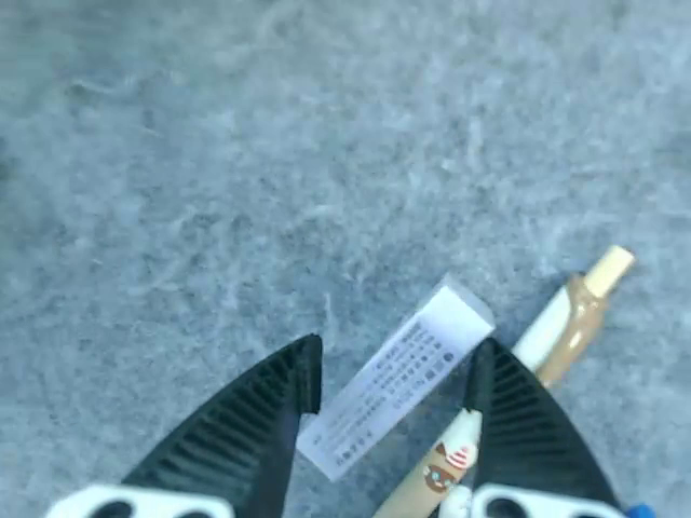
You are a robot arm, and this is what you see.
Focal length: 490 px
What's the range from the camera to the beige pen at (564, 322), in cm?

approximately 11.4 cm

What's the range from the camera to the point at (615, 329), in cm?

approximately 11.9 cm

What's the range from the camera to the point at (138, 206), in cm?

approximately 14.0 cm

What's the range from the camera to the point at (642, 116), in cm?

approximately 10.9 cm

